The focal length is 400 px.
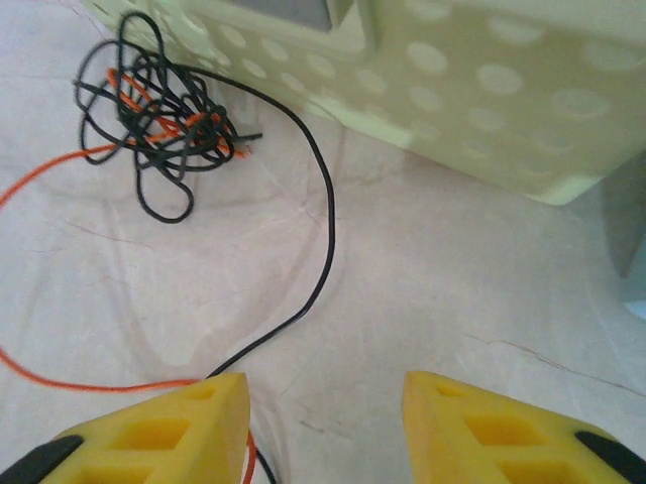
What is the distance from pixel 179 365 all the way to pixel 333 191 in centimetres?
7.8

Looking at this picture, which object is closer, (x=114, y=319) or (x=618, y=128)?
(x=618, y=128)

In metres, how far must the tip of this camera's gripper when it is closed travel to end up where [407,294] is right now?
0.043

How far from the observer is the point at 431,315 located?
4.68 inches

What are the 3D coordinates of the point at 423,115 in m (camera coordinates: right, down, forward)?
(0.027, -0.032, 0.100)

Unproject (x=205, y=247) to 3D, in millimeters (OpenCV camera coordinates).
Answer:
(-40, 1, 141)

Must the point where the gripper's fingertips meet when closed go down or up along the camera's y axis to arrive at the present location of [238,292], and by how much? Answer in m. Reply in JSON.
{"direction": "up", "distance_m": 0.018}

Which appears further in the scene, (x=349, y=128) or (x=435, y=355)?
(x=349, y=128)

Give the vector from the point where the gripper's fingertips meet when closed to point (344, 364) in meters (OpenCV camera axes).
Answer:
(0.007, 0.002, 0.028)

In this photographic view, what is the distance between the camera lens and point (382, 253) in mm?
126

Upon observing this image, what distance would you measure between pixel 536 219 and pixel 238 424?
100mm

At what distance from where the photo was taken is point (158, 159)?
0.129 meters

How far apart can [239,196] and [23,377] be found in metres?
0.104

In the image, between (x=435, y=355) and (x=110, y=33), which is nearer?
(x=435, y=355)

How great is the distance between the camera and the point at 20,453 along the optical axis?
0.452ft

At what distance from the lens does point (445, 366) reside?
4.51 inches

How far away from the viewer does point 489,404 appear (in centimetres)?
7.2

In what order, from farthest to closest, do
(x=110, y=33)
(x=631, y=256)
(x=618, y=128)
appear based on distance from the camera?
(x=110, y=33) → (x=631, y=256) → (x=618, y=128)

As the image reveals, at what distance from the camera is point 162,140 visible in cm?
14.0

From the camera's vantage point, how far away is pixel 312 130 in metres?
0.142

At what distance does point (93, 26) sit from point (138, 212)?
9.9 centimetres

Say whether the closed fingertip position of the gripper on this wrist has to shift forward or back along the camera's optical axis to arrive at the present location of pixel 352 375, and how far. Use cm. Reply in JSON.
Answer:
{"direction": "forward", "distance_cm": 2.7}

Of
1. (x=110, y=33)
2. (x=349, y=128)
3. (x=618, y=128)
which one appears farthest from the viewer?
(x=110, y=33)

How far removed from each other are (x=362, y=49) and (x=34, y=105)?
6.63 inches

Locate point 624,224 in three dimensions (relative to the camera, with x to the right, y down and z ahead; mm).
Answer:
(88, -5, 113)

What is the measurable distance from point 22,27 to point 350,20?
0.663ft

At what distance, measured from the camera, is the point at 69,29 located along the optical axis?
183 millimetres
